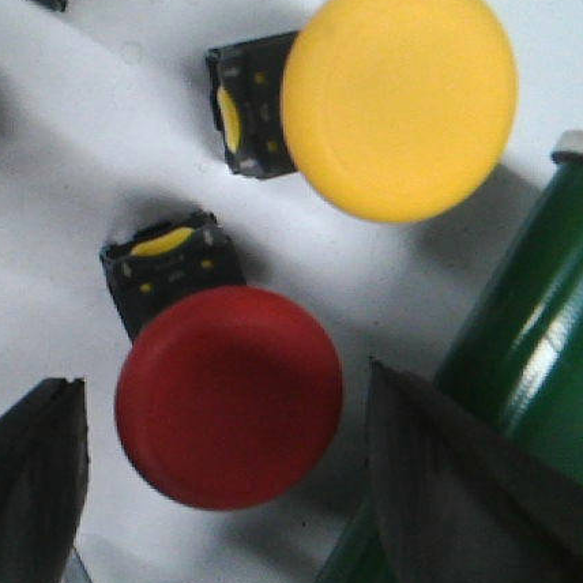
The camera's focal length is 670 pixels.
Q1. Someone faces the lens and wants the red button at <229, 394>. Starting from the yellow cap at <402, 81>, which way should they reach, their right or left?
1) left
2) right
A1. 2

Q2. If this photo were flipped top-to-bottom, on which side of centre would the yellow cap at <402, 81> be: left or right?
1) right
2) left
A2. 1

